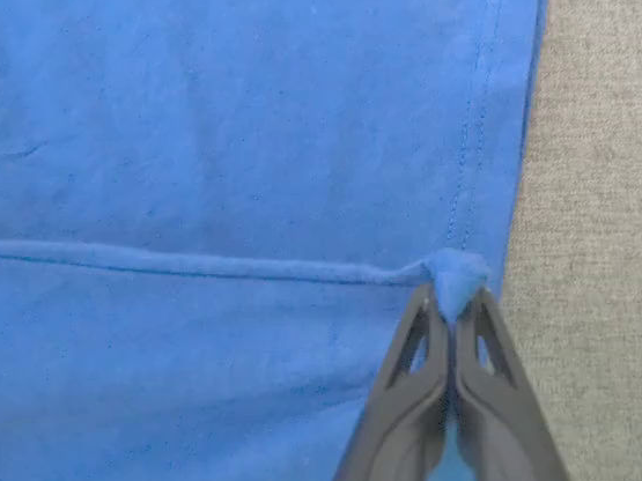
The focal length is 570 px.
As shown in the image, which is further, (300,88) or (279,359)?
(300,88)

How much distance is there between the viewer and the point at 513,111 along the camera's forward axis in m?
0.17

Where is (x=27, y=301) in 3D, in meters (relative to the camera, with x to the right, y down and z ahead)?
(-0.079, 0.016, 0.177)

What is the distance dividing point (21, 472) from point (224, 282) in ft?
0.25

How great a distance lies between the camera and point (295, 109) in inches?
7.24

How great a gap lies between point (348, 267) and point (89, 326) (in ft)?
0.23

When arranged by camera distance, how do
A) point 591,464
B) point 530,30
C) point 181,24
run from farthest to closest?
point 181,24
point 530,30
point 591,464

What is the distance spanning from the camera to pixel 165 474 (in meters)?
0.17

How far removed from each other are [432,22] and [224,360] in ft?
0.40

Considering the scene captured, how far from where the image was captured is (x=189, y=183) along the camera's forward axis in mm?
184

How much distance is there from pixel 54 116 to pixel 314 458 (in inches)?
5.29

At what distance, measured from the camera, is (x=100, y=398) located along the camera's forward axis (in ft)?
0.55

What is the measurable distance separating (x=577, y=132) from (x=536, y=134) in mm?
13

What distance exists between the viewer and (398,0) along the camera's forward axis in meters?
0.19

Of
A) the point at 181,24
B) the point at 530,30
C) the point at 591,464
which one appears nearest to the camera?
the point at 591,464

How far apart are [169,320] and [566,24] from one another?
0.15 m

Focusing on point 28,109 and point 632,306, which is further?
point 28,109

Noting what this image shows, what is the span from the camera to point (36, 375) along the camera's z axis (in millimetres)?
172

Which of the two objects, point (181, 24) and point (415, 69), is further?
point (181, 24)

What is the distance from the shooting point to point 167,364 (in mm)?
164

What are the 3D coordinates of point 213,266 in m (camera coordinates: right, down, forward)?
(-0.028, 0.007, 0.168)

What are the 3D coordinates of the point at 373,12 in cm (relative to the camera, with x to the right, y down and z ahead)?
(1.7, -7.6, 18.8)

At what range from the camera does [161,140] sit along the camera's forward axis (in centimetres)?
19.0
